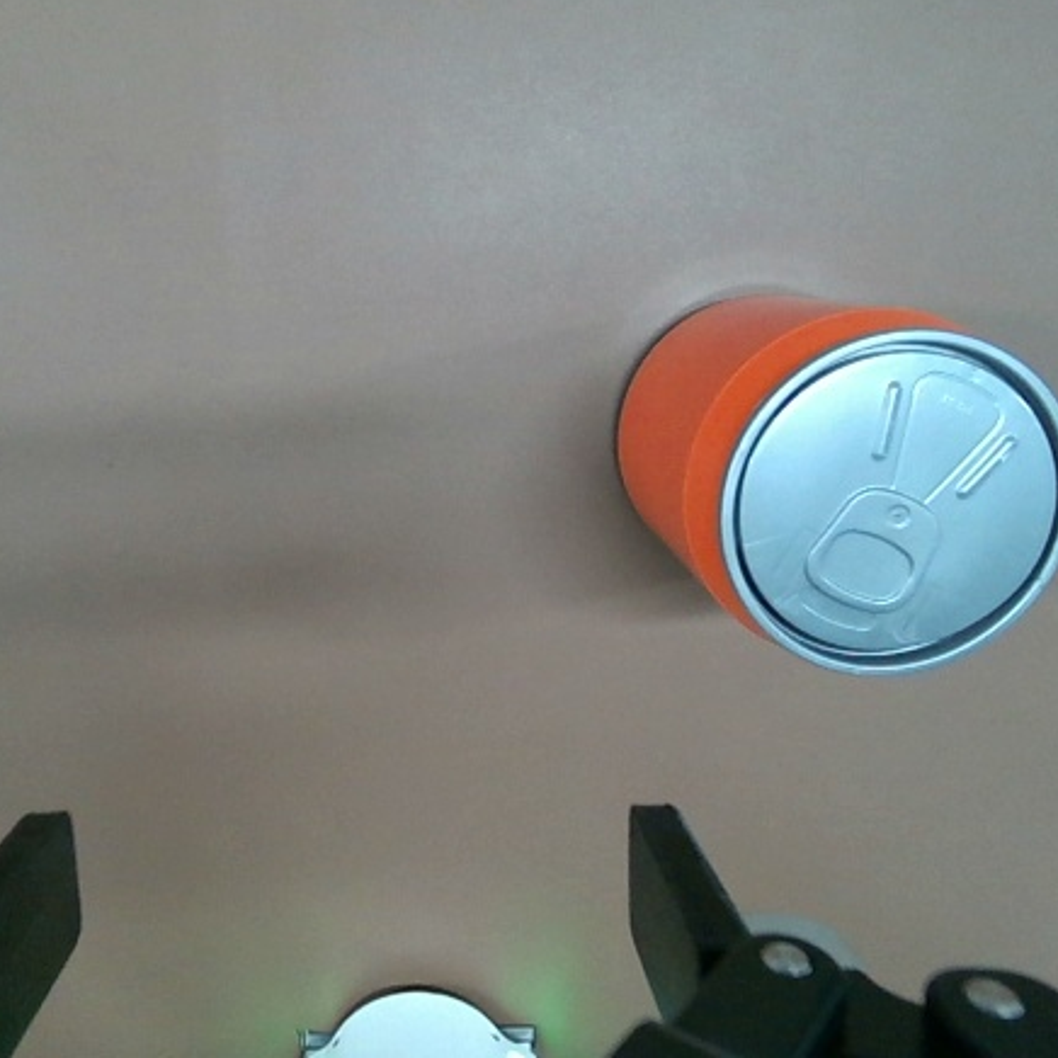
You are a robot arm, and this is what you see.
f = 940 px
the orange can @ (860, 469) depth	0.462 m.
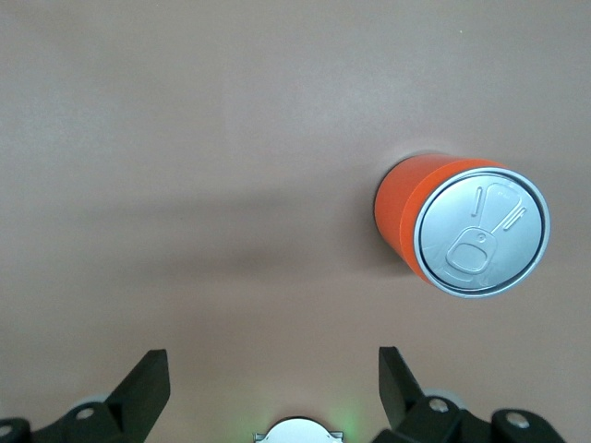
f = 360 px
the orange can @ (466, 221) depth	0.463 m.
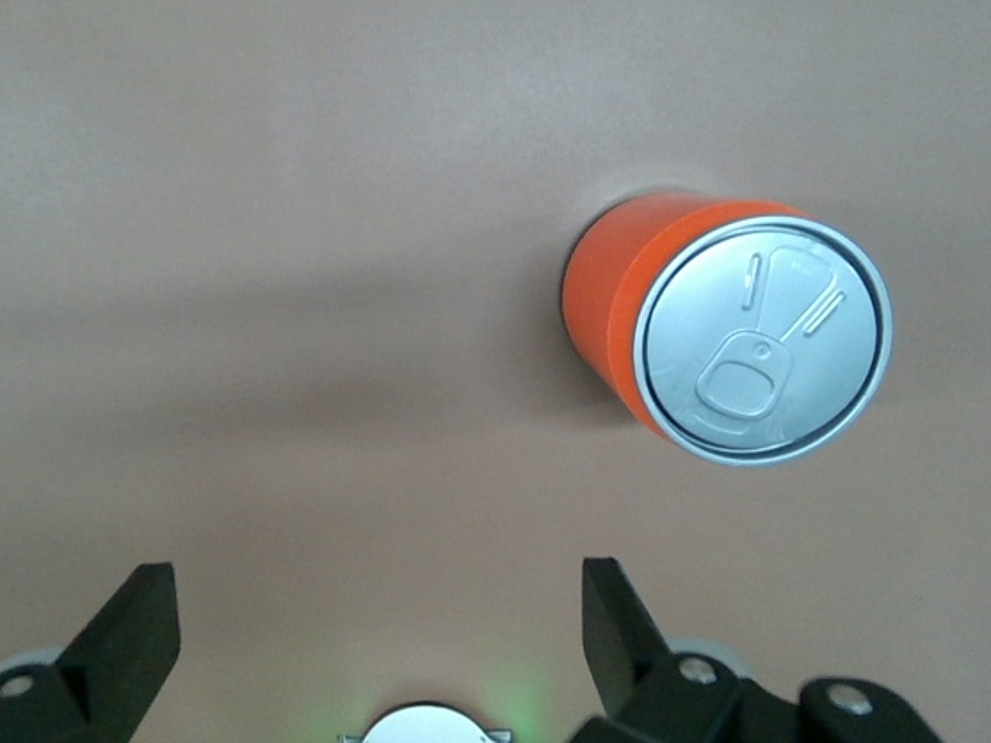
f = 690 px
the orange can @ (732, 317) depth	0.468 m.
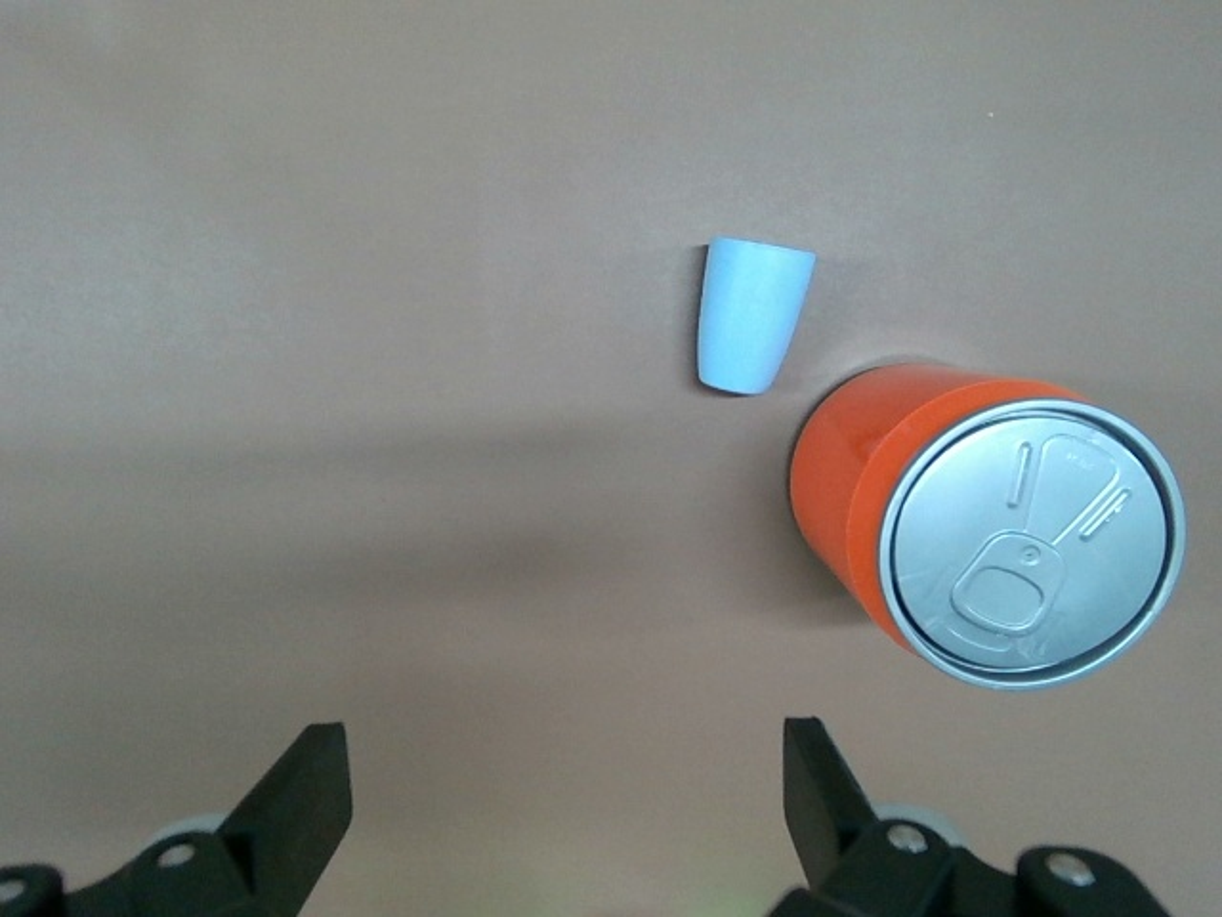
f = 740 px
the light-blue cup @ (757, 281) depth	0.528 m.
